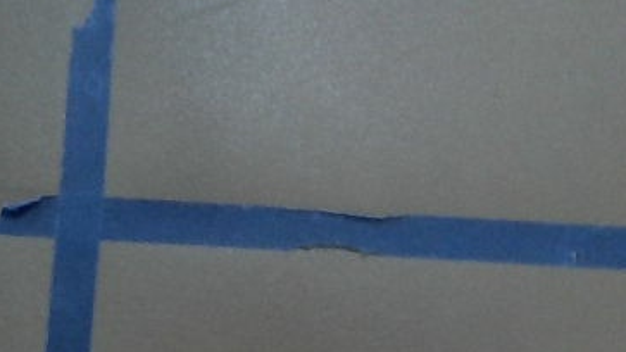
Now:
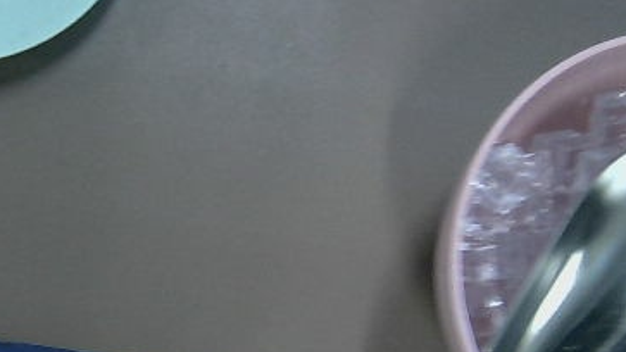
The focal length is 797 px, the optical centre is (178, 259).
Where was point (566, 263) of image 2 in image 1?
out of view
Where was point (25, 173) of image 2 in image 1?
out of view
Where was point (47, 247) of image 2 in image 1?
[434, 8]
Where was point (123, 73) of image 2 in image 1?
out of view
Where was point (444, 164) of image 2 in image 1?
out of view
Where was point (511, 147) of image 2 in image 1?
out of view
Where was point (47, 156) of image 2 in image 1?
out of view
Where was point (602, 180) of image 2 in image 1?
out of view
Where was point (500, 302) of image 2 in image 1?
out of view
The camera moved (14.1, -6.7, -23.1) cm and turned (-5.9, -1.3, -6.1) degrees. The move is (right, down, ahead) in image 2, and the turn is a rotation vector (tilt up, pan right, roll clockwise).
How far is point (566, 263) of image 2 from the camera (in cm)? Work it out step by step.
In image 1: out of view, so can't triangulate
Depth ≈ 34.1 cm
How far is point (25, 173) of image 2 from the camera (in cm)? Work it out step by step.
In image 1: out of view, so can't triangulate
Depth ≈ 41.7 cm
